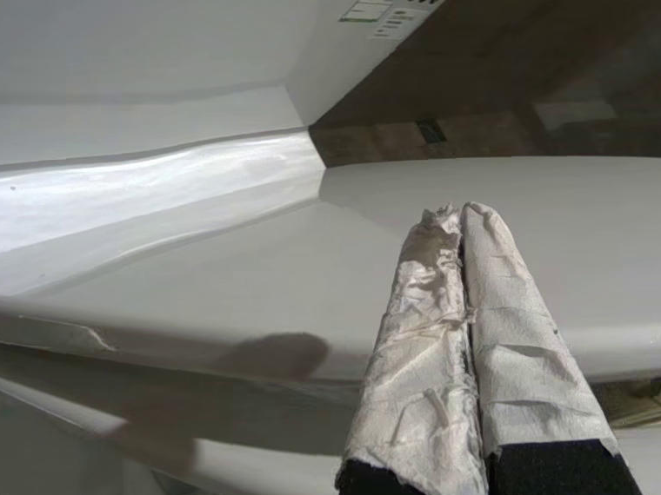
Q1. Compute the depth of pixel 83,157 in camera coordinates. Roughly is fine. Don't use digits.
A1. Forty-seven centimetres

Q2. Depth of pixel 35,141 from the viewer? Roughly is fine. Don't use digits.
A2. Forty-two centimetres

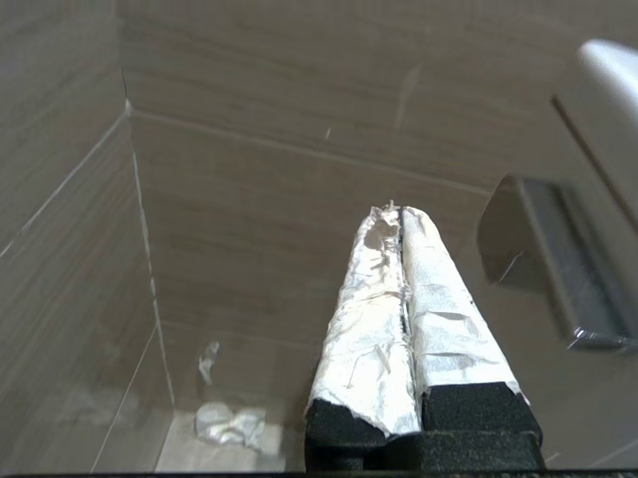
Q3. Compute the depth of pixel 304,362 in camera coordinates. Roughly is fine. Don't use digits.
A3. Sixty-six centimetres

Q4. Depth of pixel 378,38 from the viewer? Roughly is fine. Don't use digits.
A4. Thirty-three centimetres

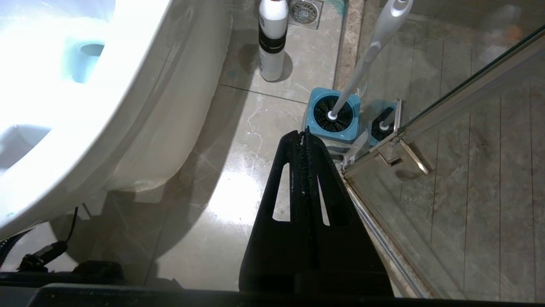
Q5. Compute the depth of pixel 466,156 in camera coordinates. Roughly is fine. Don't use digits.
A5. Twenty-eight centimetres

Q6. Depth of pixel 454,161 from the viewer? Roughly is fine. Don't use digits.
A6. Thirty centimetres

